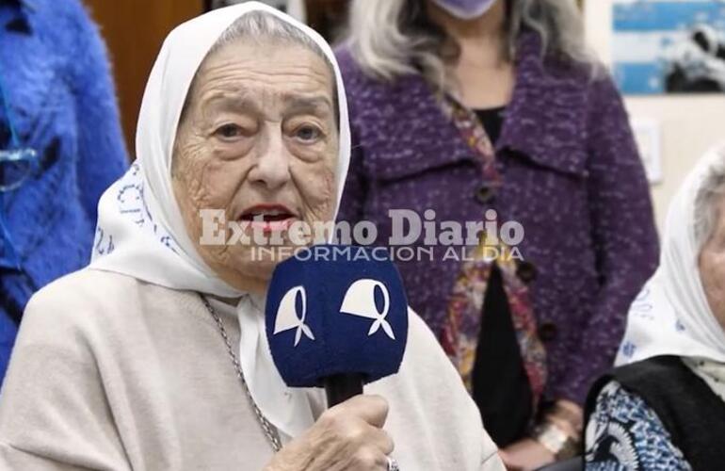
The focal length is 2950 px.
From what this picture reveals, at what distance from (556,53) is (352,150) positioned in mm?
555

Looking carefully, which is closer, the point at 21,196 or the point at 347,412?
the point at 347,412

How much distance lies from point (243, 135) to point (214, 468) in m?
0.42

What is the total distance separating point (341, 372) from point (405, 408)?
731 mm

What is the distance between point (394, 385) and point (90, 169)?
4.31ft

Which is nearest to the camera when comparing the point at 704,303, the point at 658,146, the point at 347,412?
the point at 347,412

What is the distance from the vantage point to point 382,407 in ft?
9.84

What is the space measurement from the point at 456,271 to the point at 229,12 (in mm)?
1674

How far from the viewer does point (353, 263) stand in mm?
3150

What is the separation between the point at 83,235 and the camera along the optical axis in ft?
15.9

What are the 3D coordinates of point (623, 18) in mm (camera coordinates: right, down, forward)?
(694, -577, 7832)

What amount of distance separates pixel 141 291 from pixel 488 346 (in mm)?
1705

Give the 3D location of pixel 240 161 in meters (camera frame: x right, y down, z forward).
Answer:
(-0.15, -0.09, 3.53)

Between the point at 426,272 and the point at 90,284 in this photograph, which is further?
the point at 426,272

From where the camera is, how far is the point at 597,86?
18.1ft

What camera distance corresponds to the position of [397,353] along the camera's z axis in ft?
10.4

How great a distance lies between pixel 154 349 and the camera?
3488 mm

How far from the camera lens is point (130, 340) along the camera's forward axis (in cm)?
345

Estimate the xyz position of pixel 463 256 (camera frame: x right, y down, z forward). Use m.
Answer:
(0.18, 0.04, 5.21)

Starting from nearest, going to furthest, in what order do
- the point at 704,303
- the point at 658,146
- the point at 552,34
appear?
the point at 704,303 → the point at 552,34 → the point at 658,146

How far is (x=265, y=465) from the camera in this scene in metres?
3.30

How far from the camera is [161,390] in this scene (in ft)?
11.2
